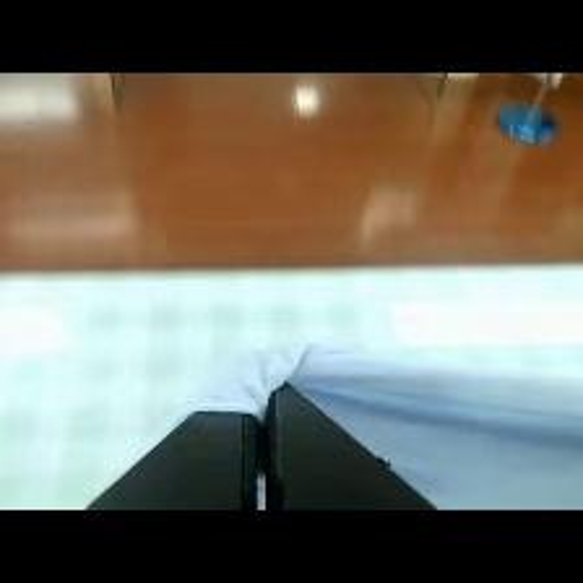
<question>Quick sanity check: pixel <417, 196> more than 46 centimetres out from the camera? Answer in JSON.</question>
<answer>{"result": true}</answer>
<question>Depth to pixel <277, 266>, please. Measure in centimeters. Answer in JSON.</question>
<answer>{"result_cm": 85.8}</answer>
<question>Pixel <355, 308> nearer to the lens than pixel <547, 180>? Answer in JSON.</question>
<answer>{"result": true}</answer>
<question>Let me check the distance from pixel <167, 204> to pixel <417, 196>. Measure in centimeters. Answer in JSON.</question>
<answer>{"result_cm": 38.3}</answer>
